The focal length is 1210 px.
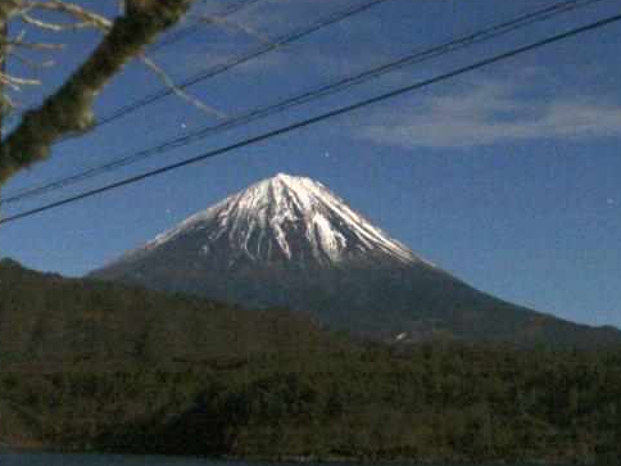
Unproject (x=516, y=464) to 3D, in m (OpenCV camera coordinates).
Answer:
(8.64, 9.70, 50.53)

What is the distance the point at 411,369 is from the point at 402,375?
3.75 feet

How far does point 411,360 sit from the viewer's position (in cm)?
6781

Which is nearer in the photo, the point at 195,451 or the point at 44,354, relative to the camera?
the point at 195,451

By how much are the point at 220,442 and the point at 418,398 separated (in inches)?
408

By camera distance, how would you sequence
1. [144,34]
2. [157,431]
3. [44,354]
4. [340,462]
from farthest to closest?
[44,354] → [157,431] → [340,462] → [144,34]

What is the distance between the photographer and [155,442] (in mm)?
63058

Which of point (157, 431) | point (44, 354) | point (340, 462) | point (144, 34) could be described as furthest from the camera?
point (44, 354)

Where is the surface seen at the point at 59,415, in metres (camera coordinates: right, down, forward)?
(-12.81, 9.31, 62.27)

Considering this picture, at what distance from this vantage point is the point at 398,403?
58.0m

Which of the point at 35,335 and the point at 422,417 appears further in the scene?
the point at 35,335

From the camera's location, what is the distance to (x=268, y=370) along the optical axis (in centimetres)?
6439

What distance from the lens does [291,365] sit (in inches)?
2617

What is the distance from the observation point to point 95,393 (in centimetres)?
6570

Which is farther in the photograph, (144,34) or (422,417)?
(422,417)

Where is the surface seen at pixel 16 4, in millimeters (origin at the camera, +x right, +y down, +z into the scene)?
(-1073, -833, 4441)

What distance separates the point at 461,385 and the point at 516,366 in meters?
2.83

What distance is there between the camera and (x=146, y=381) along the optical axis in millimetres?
66360

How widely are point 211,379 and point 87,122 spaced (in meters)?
62.4

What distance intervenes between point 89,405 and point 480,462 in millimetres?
22623

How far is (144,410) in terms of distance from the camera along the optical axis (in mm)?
64548

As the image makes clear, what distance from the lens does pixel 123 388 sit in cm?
6634

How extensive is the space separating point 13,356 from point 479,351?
29.0 m
